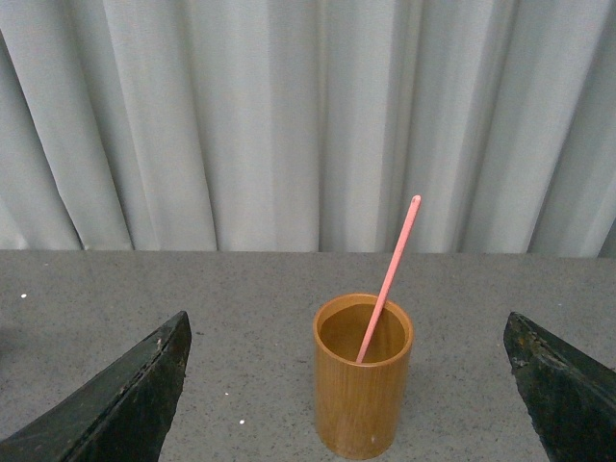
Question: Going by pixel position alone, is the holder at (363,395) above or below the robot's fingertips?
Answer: below

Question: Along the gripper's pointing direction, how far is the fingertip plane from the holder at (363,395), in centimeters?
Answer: 11.7 cm

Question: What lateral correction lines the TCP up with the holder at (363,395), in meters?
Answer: 0.034 m to the right

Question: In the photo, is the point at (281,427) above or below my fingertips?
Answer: below

